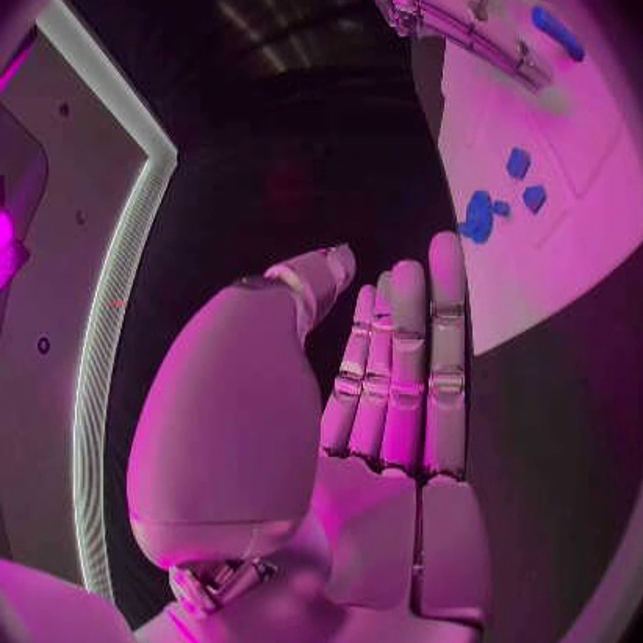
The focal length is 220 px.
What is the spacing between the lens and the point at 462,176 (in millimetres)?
287

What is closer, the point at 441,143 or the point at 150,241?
the point at 441,143

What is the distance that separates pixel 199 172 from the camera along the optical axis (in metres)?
1.27

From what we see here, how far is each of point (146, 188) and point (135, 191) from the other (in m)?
0.10

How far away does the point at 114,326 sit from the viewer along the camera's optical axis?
1.02 meters

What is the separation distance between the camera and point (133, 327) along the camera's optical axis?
1079mm

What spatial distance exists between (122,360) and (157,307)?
17.46 inches

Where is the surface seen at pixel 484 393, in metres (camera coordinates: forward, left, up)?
(0.254, -0.240, -0.081)

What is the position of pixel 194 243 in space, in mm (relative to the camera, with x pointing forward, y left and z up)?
(1100, 751, 385)

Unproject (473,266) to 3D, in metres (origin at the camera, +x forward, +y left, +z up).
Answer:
(0.290, -0.244, 0.071)

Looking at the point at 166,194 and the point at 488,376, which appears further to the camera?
the point at 166,194

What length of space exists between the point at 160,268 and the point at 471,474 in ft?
5.40

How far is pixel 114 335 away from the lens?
1.02 meters

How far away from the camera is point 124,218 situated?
3.540ft

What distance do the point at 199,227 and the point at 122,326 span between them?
32.38 inches

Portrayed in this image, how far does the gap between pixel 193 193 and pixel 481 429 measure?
173.1cm

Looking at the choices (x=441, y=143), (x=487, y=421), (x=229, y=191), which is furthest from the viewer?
(x=229, y=191)

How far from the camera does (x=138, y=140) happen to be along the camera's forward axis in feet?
3.44

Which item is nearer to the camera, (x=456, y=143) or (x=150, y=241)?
(x=456, y=143)

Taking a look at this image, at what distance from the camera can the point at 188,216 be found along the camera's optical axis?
3.865ft

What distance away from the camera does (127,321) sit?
110.9 centimetres

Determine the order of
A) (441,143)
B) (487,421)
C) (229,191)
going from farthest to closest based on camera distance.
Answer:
(229,191)
(441,143)
(487,421)

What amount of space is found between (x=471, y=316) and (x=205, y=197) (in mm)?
1472
